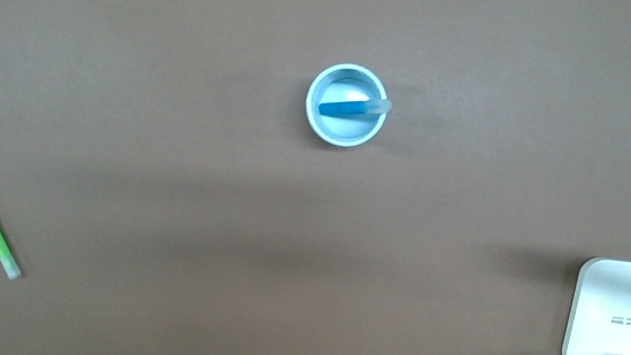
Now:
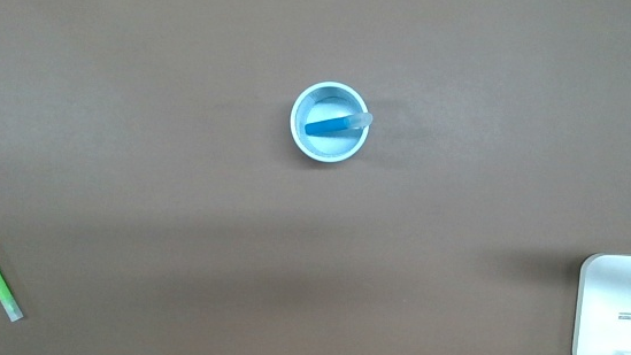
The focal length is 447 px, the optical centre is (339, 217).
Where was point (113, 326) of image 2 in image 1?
[111, 291]
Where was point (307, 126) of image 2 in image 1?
[321, 106]
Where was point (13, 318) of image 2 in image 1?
[10, 275]
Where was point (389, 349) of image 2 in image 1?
[383, 334]
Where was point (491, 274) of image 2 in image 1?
[491, 268]
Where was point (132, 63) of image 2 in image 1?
[146, 25]
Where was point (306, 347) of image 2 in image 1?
[302, 325]
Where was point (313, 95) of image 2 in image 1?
[331, 76]
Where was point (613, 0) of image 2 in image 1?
out of view
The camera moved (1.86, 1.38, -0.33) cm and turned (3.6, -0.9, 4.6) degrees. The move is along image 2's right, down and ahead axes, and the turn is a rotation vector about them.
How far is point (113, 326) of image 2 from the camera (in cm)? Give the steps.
Match in image 1: (111, 291)
Lens distortion: small
With the camera's turn undone = (111, 291) rotated by (-3.6, 0.9, -4.6) degrees = (125, 337)
Disparity in x = 125 − 113 = 12 px
Pixels from centre = 125 − 339 = -214 px
Depth = (focal length × move right − pixels from centre × move ahead) ÷ disparity = (447 × 1.86 − (-214) × (-0.33)) ÷ 12 = (831.42 − 70.62) ÷ 12 = 760.8 ÷ 12 = 63.4 cm
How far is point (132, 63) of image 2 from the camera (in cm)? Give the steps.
Match in image 1: (146, 25)
Lens distortion: small
With the camera's turn undone = (146, 25) rotated by (-3.6, 0.9, -4.6) degrees = (145, 74)
Disparity in x = 145 − 132 = 13 px
Pixels from centre = 145 − 339 = -194 px
Depth = (focal length × move right − pixels from centre × move ahead) ÷ disparity = (447 × 1.86 − (-194) × (-0.33)) ÷ 13 = (831.42 − 64.02) ÷ 13 = 767.4 ÷ 13 = 59.0 cm
